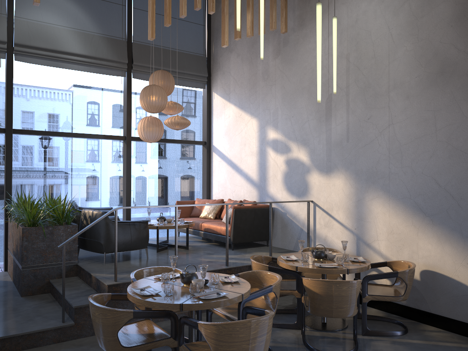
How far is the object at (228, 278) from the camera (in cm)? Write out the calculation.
Edges: (219, 277), (239, 279)
Actual size ≈ 19.1 cm
Size in pixels = √((239 - 219)² + (279 - 277)²) = 20 px
Focal length ≈ 410 px
Depth = focal length × actual size / size in pixels = 410 × 19.1 / 20 = 391.6 cm
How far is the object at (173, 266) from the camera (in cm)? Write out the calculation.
Edges: (170, 255), (174, 278)
Actual size ≈ 21.6 cm
Size in pixels = √((174 - 170)² + (278 - 255)²) = 23 px
Depth = focal length × actual size / size in pixels = 410 × 21.6 / 23 = 385.0 cm
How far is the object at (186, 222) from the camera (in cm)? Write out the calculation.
Edges: (178, 222), (193, 221)
Actual size ≈ 26.4 cm
Size in pixels = √((193 - 178)² + (222 - 221)²) = 15 px
Depth = focal length × actual size / size in pixels = 410 × 26.4 / 15 = 721.6 cm
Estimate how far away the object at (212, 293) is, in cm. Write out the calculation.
Edges: (194, 298), (224, 292)
Actual size ≈ 25.1 cm
Size in pixels = √((224 - 194)² + (298 - 292)²) = 31 px
Depth = focal length × actual size / size in pixels = 410 × 25.1 / 31 = 332.0 cm
